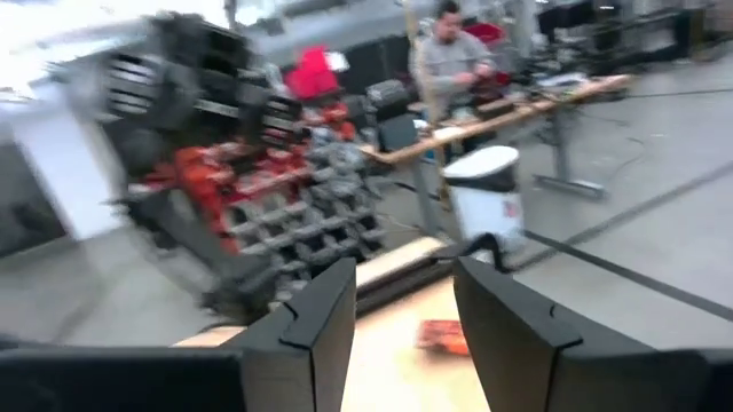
Operator: Is point (301, 323) or is point (68, 204) the farther one from the camera?
[1] point (68, 204) [2] point (301, 323)
Robot: 1
Operator: distance camera point (568, 250)
[1] 1.43 meters [2] 2.17 meters
Robot: 2
Operator: what depth is point (710, 317) at
[1] 1.45 meters [2] 2.86 meters
Robot: 1
Operator: the depth at point (352, 221)?
[1] 5.01 meters [2] 2.30 meters [3] 1.56 meters [4] 3.39 meters
Robot: 2
